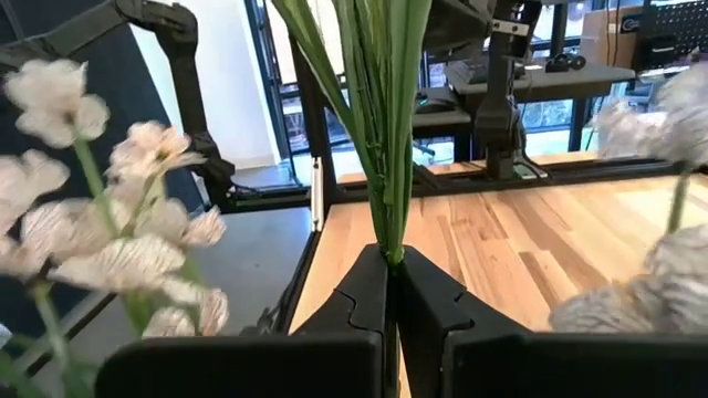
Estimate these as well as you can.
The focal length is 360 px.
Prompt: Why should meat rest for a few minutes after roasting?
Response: Resting helps the meat hold on to more of its juices when it is cut.

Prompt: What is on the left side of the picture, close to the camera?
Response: Pale white and pinkish flowers

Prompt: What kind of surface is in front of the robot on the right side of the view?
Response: It is a light brown wooden tabletop with a visible grain.

Prompt: Which is at less depth: the stems @ (381, 122) or the surface at (486, 146)?
Response: stems @ (381, 122)

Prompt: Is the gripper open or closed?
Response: The gripper is closed, with its fingers pinched together.

Prompt: How far does the surface at (451, 114) lie from the point of view of this shot in cm? Round it.
Response: 112

Prompt: How much distance separates the camera from the surface at (354, 294) in cm? Round it.
Response: 7

